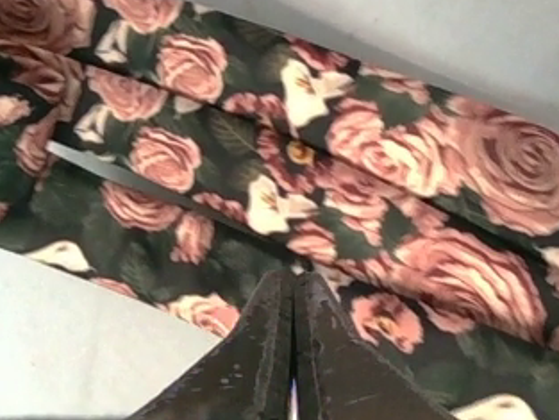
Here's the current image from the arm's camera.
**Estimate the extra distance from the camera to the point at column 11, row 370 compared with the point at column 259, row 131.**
9.5 centimeters.

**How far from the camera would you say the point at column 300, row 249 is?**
18.9 centimeters.

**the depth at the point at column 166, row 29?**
19.3 centimeters.

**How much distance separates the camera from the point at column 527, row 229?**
16.1 centimeters.

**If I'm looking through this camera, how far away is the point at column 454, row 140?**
16.8 centimeters.

